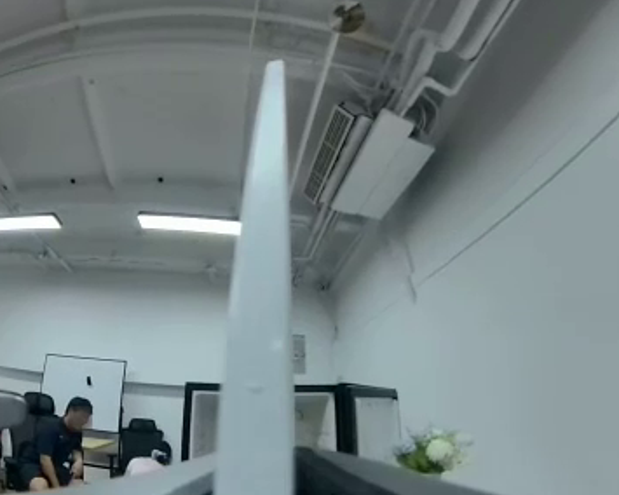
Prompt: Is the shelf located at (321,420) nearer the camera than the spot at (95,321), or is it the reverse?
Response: the shelf located at (321,420)

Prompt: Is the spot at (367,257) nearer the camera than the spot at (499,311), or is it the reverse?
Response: the spot at (499,311)

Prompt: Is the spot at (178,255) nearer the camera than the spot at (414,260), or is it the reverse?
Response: the spot at (414,260)

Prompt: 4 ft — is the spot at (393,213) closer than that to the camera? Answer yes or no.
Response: no

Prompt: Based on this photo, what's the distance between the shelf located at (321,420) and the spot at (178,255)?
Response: 10.5 ft

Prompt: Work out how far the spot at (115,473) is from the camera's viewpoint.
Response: 5.6 ft

